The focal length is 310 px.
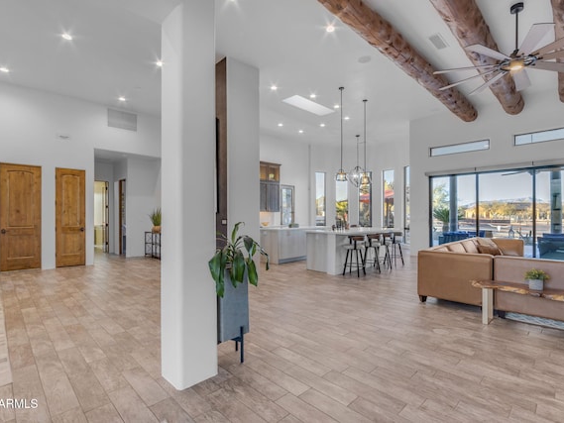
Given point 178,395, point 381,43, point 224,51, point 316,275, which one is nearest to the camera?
point 178,395

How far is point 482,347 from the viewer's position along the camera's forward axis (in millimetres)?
3091

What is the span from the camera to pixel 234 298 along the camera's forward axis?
2.73 m

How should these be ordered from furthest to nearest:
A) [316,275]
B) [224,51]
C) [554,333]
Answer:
[316,275] > [224,51] > [554,333]

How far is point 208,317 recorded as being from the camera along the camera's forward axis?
2.50 m

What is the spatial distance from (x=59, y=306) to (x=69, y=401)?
2728mm

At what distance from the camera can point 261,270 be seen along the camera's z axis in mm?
6932

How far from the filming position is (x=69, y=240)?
761cm

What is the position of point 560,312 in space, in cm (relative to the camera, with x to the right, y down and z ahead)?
(321, 116, 349)

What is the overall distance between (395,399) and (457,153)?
801 cm

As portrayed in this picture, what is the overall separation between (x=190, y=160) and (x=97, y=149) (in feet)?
23.1

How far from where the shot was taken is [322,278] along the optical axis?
625 cm

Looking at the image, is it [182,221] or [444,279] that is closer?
[182,221]

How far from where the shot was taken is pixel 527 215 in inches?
298

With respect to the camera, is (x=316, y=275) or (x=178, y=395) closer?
(x=178, y=395)

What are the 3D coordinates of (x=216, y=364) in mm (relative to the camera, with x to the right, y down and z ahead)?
(-549, 1281, 2563)

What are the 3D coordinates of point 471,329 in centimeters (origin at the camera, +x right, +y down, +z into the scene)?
(222, 139, 357)

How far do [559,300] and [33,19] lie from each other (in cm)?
772

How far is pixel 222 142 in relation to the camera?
5.46m

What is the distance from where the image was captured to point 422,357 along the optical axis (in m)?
2.87

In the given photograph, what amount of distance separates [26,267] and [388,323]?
787 cm

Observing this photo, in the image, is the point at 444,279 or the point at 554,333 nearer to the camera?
the point at 554,333

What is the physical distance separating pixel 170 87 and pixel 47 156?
6.63 metres
